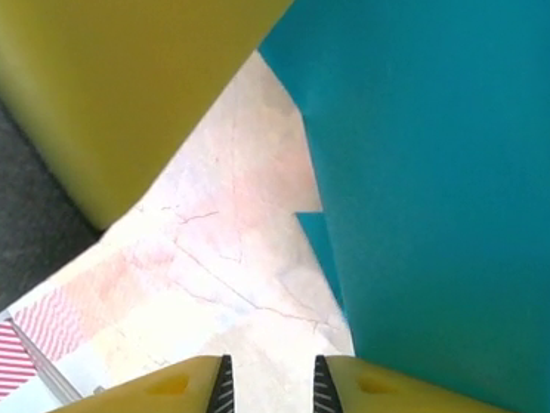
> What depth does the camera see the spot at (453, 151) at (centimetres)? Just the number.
6.1
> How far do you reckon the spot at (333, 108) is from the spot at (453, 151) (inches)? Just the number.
0.6
